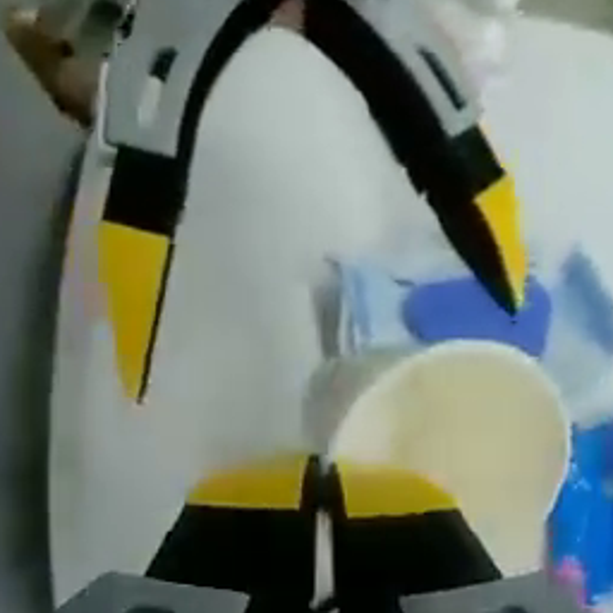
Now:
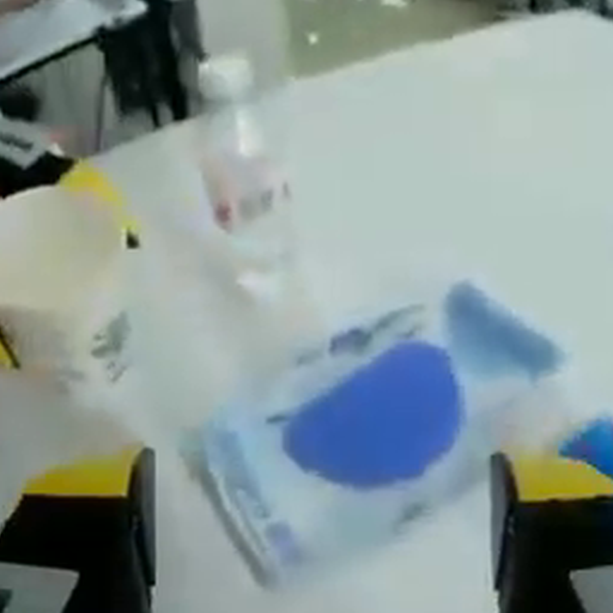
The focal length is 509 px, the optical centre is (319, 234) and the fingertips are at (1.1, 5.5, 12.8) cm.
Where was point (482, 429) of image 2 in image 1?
[555, 373]
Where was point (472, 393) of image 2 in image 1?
[558, 339]
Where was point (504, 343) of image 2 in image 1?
[595, 312]
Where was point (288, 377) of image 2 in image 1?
[424, 252]
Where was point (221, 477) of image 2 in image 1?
[347, 308]
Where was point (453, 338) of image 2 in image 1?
[560, 289]
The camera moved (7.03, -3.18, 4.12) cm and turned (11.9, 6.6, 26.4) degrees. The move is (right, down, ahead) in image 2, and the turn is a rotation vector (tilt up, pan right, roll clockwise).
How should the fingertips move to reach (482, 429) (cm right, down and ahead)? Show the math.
Same point in image 1: (555, 373)
Lens distortion: too large to triangulate
Estimated depth: about 27.0 cm
Right of the camera: about 9.5 cm
Down from the camera: about 11.4 cm
Offset = (right, down, depth) - fingertips = (9.5, 11.4, 27.0) - (1.1, 5.5, 12.8) = (8.4, 5.9, 14.2) cm
Between the fingers? no
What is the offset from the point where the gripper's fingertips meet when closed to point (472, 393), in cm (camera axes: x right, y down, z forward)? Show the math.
Same point in image 1: (558, 339)
Lens distortion: too large to triangulate
Estimated depth: about 28.8 cm
Right of the camera: about 9.3 cm
Down from the camera: about 9.7 cm
Offset = (right, down, depth) - fingertips = (9.3, 9.7, 28.8) - (1.1, 5.5, 12.8) = (8.2, 4.2, 16.0) cm
Between the fingers? no
